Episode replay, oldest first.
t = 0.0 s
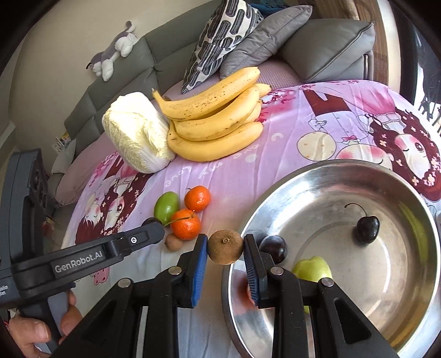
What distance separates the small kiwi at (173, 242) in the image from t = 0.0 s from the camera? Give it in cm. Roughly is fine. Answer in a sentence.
The depth is 20cm.
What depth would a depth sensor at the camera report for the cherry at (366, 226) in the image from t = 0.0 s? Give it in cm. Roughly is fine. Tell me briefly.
Maybe 12cm.
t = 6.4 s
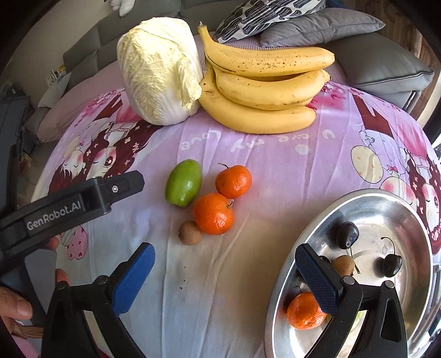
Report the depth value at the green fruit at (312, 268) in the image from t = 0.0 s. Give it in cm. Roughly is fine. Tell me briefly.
About 11cm from the camera.
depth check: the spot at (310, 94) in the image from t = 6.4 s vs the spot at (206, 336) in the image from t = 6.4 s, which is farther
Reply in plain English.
Probably the spot at (310, 94) in the image from t = 6.4 s.
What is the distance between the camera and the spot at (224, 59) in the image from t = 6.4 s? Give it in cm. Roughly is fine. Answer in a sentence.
It's roughly 15cm from the lens.
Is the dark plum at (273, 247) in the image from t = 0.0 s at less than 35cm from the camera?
yes
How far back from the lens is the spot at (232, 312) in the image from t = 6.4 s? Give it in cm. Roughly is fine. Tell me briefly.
Close to 13cm.
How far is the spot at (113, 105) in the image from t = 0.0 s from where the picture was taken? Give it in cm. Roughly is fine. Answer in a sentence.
The spot at (113, 105) in the image from t = 0.0 s sits about 19cm away.
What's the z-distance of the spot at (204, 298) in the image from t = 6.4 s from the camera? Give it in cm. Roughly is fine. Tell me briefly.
Somewhere near 14cm.
